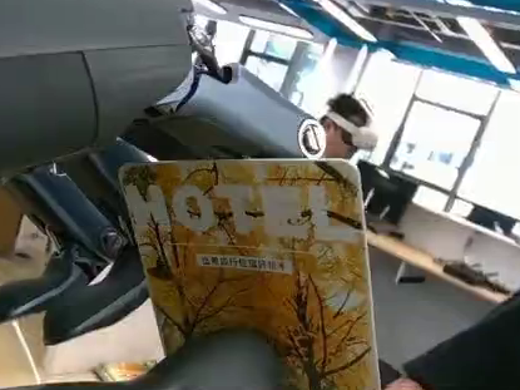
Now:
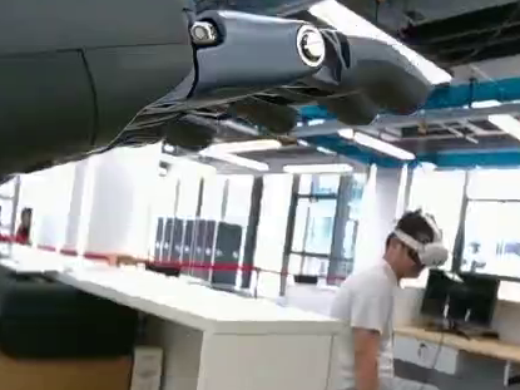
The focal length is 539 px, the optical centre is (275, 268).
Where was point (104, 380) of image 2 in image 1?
out of view
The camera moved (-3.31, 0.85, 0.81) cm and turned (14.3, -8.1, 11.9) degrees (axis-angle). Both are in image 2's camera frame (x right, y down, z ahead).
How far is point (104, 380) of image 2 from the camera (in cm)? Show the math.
Same point in image 1: out of view, so can't triangulate
Depth by eye ≈ 91.7 cm
